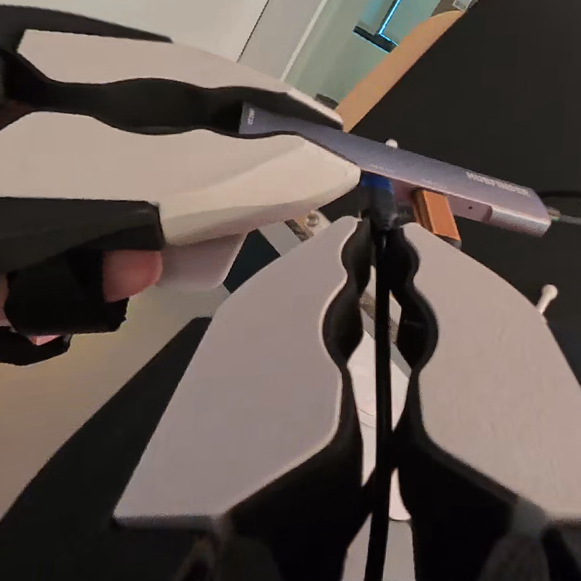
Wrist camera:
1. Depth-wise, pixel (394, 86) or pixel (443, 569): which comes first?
pixel (443, 569)
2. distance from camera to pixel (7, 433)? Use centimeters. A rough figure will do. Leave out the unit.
35
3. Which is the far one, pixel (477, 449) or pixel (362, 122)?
pixel (362, 122)
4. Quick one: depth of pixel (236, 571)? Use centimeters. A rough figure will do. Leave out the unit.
6
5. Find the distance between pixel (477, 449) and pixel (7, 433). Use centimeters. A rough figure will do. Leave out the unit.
34
